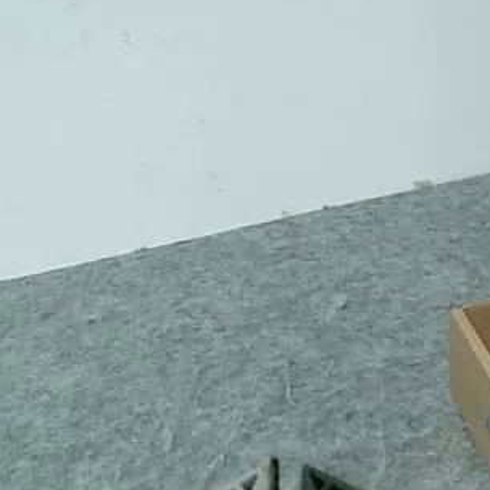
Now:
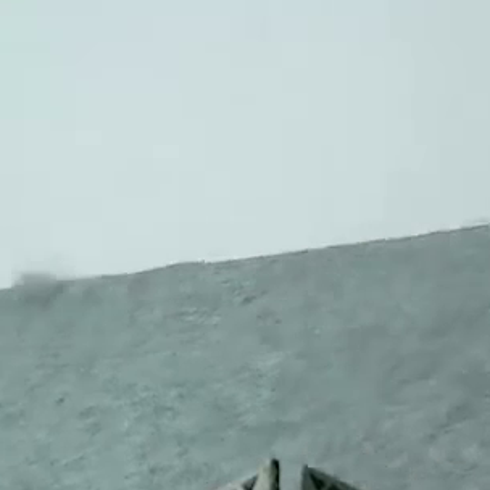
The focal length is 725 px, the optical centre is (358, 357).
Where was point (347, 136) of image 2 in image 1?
[142, 133]
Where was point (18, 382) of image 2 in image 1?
out of view
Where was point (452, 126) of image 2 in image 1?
[252, 117]
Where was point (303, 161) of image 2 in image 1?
[99, 163]
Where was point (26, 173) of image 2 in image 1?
out of view
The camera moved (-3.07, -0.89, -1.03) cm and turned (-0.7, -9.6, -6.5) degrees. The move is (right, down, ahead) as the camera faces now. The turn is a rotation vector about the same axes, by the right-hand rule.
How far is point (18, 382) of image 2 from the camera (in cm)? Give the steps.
Same point in image 1: out of view, so can't triangulate
Estimated depth ≈ 38.1 cm
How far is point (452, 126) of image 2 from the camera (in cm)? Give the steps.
Same point in image 1: (252, 117)
Lens distortion: small
With the camera's turn undone = (252, 117) rotated by (0.7, 9.6, 6.5) degrees = (402, 105)
Parallax in x = 402 - 452 = -50 px
Pixels from centre = 402 - 358 = 44 px
Depth = (focal length · move right - pixels from centre · move ahead) / parallax = (725 · (-3.07) - 44 · (-1.03)) / (-50) = (-2225.75 - (-45.32)) / (-50) = -2180.43 / (-50) = 43.6 cm
